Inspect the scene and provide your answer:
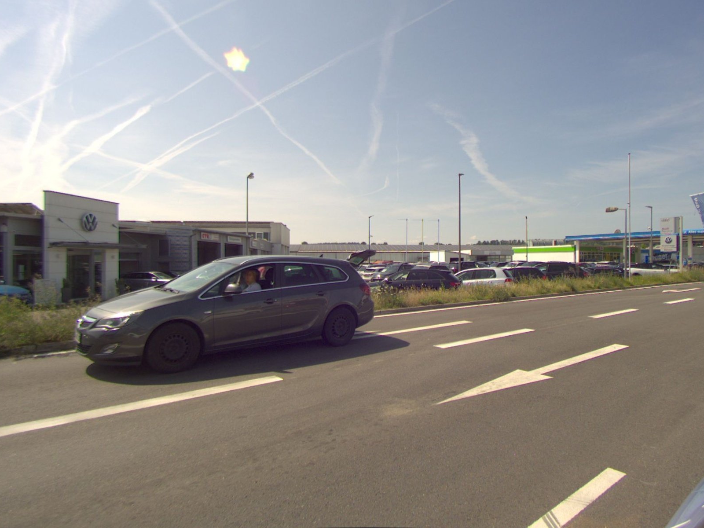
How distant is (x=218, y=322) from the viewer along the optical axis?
6.03 meters

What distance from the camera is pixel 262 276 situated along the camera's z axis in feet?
23.4

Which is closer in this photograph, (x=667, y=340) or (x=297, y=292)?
(x=297, y=292)

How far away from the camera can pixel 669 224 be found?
1286 inches

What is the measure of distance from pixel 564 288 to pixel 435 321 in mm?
10392

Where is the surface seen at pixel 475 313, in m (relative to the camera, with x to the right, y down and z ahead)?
(3.31, 1.26, 11.51)

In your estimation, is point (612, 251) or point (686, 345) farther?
point (612, 251)

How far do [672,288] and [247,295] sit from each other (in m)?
22.5

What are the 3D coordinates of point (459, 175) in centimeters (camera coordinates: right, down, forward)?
(796, -627, 3180)

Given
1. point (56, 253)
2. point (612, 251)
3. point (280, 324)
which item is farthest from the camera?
point (612, 251)

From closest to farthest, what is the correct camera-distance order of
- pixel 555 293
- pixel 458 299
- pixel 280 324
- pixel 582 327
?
1. pixel 280 324
2. pixel 582 327
3. pixel 458 299
4. pixel 555 293

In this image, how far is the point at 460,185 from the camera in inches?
1253

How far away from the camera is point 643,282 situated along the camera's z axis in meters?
23.2

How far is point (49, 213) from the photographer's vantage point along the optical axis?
20.4 metres

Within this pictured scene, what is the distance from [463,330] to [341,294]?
2.99 m

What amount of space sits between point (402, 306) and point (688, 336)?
633cm

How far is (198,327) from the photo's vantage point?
5879mm

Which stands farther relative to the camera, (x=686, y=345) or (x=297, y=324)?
(x=686, y=345)

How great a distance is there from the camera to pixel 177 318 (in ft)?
18.8

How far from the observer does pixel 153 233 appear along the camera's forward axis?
31.4 m

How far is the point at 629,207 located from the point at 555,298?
11.7 m

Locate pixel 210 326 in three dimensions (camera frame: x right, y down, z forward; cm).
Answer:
(-190, 81, 596)

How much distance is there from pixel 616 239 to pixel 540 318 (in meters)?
76.0
